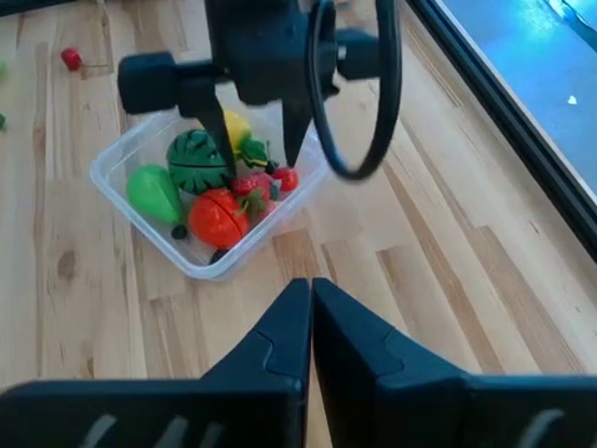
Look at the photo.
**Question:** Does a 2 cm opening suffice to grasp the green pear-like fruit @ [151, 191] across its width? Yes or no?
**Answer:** no

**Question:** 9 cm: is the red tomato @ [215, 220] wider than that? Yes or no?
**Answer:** no

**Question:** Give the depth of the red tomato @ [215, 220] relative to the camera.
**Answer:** 35.0 cm

